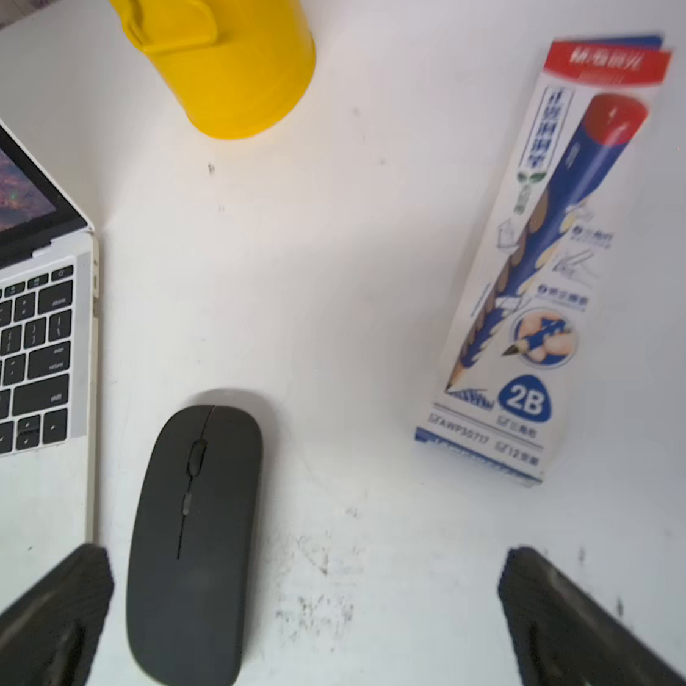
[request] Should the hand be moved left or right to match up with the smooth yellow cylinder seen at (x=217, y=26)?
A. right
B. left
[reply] B.
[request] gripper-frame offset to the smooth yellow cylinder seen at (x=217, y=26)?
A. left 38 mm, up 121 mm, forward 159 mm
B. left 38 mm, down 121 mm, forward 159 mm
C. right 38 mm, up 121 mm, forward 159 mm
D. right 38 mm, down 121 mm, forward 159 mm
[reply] A.
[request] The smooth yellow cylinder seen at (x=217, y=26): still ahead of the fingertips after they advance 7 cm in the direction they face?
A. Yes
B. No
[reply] A.
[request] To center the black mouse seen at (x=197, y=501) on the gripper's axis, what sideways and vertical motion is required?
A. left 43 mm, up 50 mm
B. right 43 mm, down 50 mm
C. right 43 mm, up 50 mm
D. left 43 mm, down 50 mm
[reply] D.
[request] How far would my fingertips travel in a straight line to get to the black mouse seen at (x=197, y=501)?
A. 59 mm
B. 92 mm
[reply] B.
